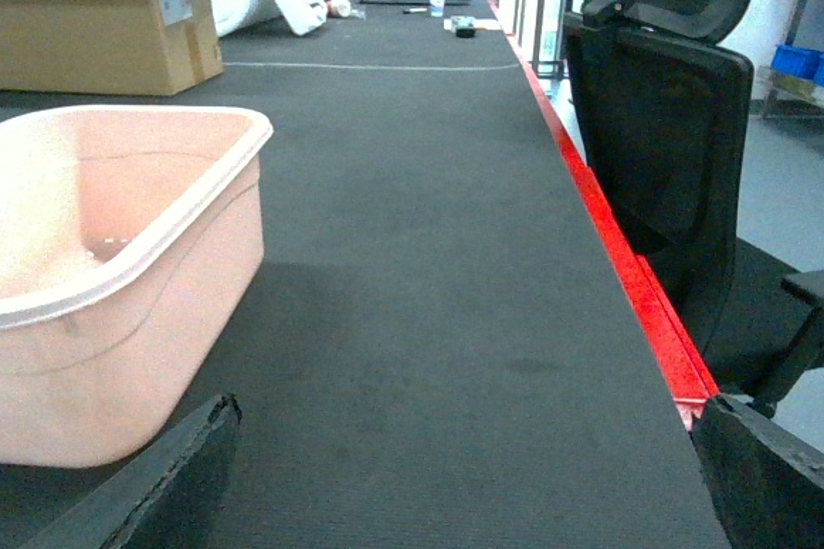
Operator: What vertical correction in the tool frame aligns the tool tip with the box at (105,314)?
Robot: Go 9 cm down.
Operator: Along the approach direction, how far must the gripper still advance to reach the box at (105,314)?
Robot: 16 cm or so.
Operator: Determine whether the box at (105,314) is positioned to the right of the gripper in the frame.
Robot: Nope.
